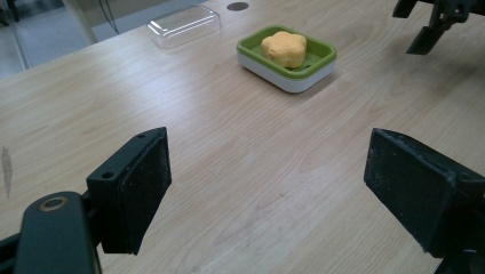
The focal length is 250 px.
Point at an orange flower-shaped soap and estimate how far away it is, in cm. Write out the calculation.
Position in the image: (281, 48)
Edges: (262, 49), (305, 49)
Size in pixels = 305 - 262 = 43 px
Physical size ≈ 6.2 cm
Depth = focal length * physical size / size in pixels = 250 * 6.2 / 43 = 36.0 cm
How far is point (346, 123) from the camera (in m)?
0.30
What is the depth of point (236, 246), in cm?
21.6
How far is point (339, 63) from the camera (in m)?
0.39
